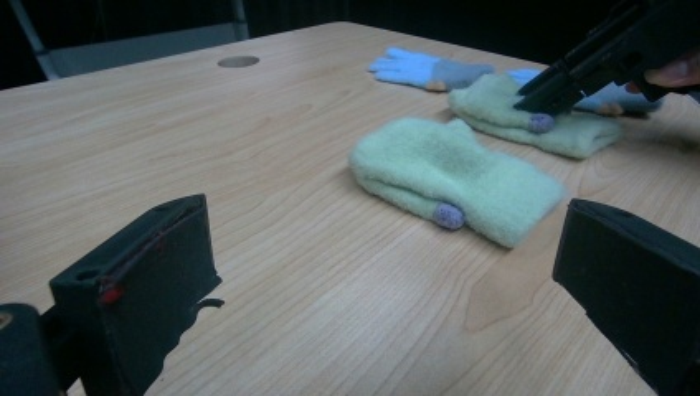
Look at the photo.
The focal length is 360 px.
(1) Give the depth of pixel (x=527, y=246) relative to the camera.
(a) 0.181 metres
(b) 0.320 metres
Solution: a
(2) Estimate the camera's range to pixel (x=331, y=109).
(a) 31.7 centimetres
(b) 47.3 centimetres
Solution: a
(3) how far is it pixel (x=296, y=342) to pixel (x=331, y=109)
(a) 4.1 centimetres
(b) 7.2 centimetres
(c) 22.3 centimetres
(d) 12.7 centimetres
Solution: c
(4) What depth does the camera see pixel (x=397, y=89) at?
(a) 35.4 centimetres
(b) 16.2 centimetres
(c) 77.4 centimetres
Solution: a
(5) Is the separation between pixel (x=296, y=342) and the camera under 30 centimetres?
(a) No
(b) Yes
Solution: b
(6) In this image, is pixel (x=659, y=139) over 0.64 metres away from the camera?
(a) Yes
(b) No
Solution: b
